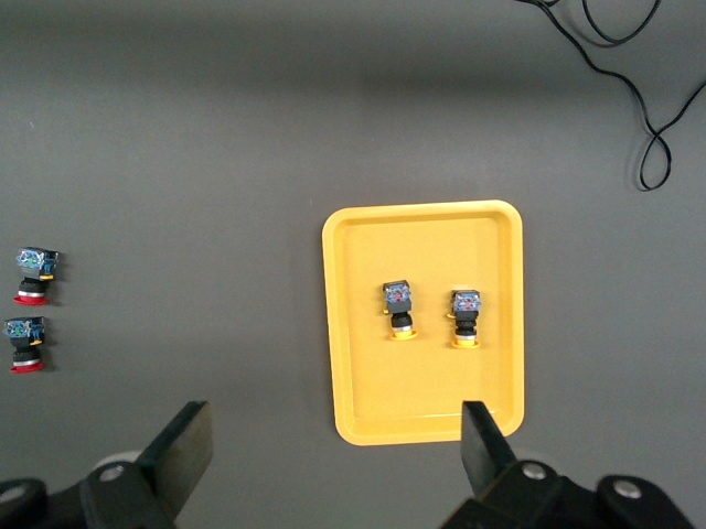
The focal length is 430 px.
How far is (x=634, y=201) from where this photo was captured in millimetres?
584

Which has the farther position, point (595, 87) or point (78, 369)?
point (78, 369)

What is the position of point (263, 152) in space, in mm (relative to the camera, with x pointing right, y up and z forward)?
(-128, 156, 586)

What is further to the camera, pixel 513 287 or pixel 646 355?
pixel 646 355

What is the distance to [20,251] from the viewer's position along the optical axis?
58.4cm

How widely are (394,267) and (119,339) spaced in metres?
0.414

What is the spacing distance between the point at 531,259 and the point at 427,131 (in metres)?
0.229

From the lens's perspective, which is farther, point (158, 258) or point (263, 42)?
point (158, 258)

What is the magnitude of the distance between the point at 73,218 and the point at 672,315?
863mm

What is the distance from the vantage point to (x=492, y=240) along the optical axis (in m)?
0.590

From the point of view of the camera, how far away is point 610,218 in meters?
0.587

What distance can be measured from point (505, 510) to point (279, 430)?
599 millimetres

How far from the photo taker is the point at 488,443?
0.119 m

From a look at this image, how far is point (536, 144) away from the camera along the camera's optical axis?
57.7 cm

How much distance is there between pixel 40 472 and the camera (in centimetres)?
64.7

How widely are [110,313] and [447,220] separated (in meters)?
0.501

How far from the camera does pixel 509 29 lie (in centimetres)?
56.1

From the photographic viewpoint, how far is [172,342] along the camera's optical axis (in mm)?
620

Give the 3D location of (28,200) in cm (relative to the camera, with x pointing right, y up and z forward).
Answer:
(-46.5, 9.4, 59.9)

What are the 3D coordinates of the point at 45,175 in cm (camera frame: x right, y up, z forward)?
(-43.7, 12.7, 59.4)

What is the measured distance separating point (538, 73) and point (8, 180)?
748mm
